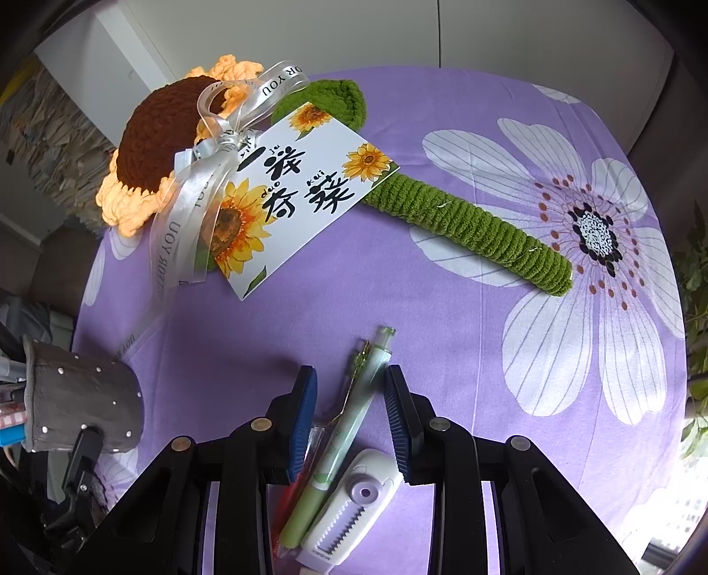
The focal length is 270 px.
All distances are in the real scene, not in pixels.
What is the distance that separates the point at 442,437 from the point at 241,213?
5.74 inches

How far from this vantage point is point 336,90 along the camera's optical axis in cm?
17.4

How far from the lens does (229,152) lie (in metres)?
0.13

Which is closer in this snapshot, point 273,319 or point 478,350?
point 478,350

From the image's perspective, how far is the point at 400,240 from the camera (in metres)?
0.15

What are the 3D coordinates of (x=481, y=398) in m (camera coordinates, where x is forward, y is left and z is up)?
(0.116, -0.063, -0.047)

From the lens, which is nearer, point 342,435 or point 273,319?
point 342,435

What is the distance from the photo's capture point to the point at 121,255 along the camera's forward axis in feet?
0.65

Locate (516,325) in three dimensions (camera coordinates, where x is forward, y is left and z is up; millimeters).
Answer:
(123, -86, -12)

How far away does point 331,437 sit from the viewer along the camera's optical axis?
0.381 ft

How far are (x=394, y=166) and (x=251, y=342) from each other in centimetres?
12.3

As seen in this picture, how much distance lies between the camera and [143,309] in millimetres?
169

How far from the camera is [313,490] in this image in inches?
4.12

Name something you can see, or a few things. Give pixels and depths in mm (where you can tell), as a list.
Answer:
- purple flower-print tablecloth (441, 309): 133 mm
- red pen (297, 482)
- sunflower card (300, 195): 137 mm
- silver ribbon (194, 189): 117 mm
- white correction tape (350, 507): 97 mm
- green pen (350, 423): 117 mm

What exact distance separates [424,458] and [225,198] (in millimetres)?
165

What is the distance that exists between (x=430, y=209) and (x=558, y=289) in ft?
0.26

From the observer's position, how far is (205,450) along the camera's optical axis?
6.7 cm
